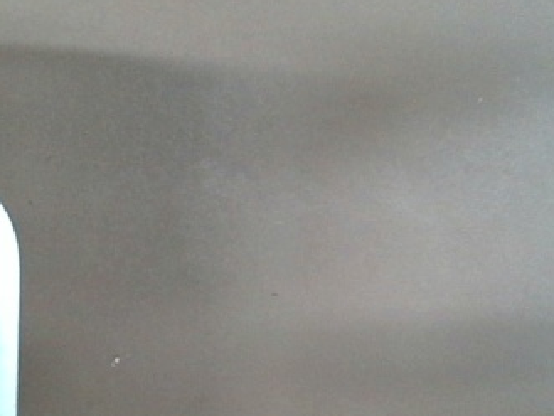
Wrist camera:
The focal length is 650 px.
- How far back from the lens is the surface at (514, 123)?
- 33.6 centimeters
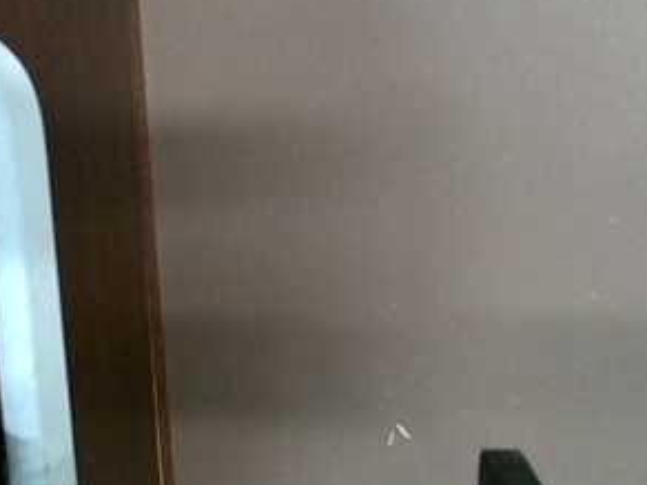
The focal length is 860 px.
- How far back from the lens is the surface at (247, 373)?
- 31.7 centimeters
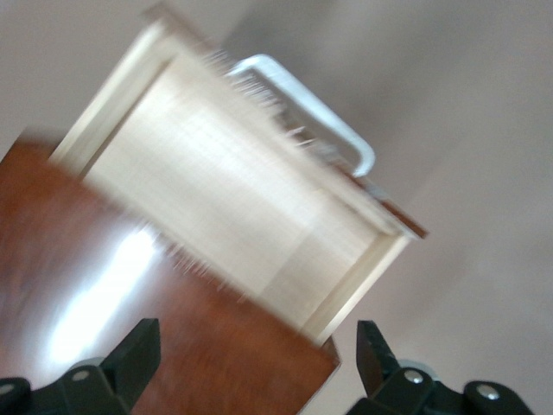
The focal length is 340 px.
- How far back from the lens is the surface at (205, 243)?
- 37.6 centimeters
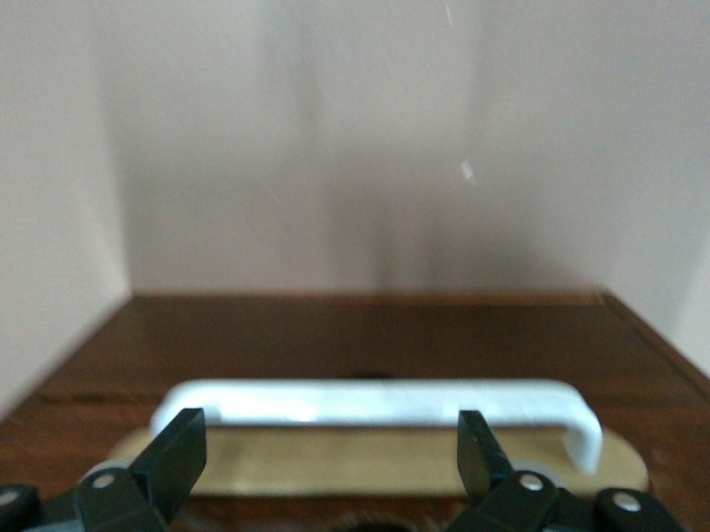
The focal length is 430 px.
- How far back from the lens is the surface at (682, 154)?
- 27.0 centimeters
